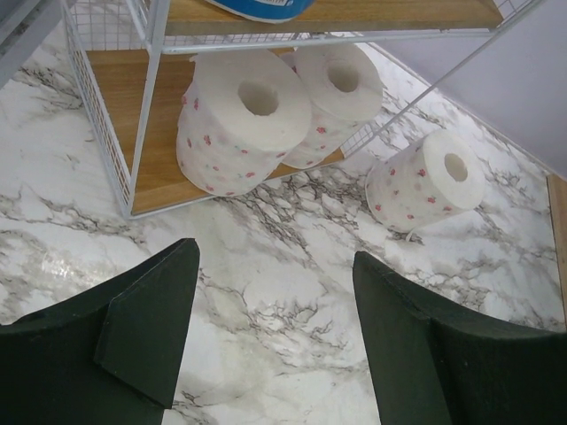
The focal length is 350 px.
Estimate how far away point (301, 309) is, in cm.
40.9
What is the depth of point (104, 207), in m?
0.347
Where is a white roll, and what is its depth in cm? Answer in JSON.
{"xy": [244, 115], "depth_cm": 29.8}
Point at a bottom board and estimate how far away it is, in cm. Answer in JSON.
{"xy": [162, 186], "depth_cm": 36.4}
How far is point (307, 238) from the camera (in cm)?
44.1
